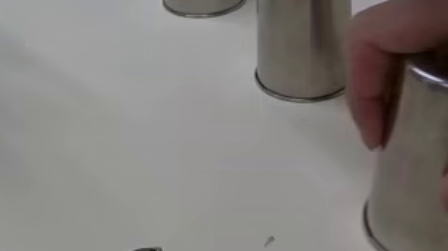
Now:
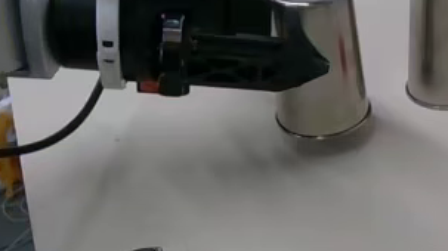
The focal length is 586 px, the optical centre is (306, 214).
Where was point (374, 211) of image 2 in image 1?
[126, 101]
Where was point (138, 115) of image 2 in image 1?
out of view
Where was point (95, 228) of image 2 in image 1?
out of view
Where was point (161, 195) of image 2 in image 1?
out of view
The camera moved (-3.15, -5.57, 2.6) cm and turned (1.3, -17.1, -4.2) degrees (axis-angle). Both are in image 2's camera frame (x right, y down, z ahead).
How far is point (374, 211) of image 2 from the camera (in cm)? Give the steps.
In image 1: (126, 101)
Lens distortion: small
With the camera's turn undone = (126, 101) rotated by (-1.3, 17.1, 4.2) degrees = (314, 113)
Parallax in y = 113 - 211 = -98 px
Pixels from centre = 113 - 214 = -101 px
Depth = (focal length · move down - pixels from centre · move ahead) / parallax = (586 · (-5.57) - (-101) · 2.6) / (-98) = (-3264.02 - (-262.6)) / (-98) = -3001.42 / (-98) = 30.6 cm
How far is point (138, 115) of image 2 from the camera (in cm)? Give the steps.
In image 1: out of view, so can't triangulate
Estimated depth ≈ 41.0 cm
